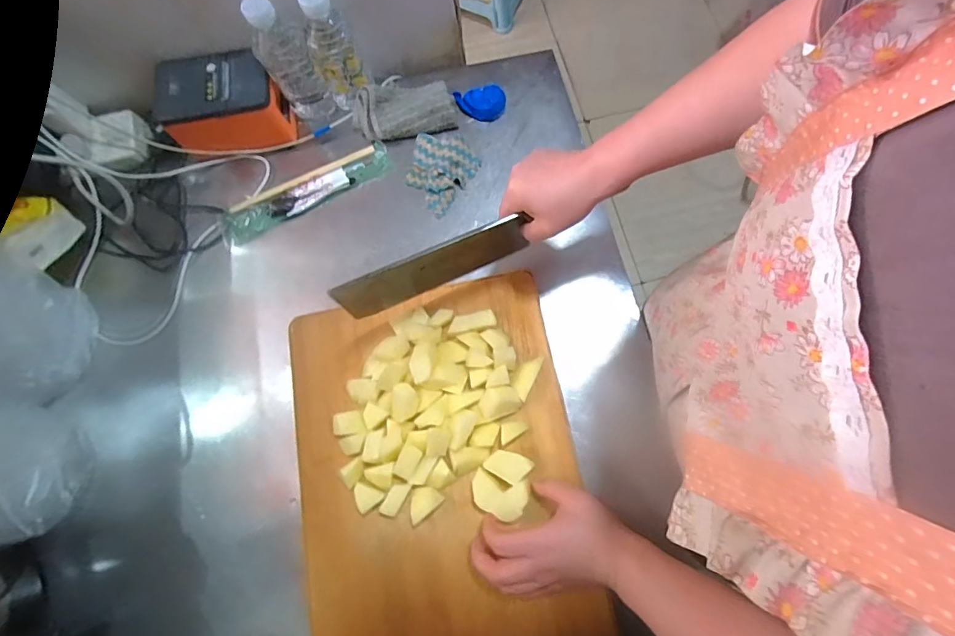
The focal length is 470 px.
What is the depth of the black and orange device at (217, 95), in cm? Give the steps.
Endpoints: (153, 117), (296, 117)
Physical size ≈ 18.5 cm
Apparent size = 296 - 153 = 143 px
Distance from the camera = focal length · physical size / apparent size = 470 · 18.5 / 143 = 60.8 cm
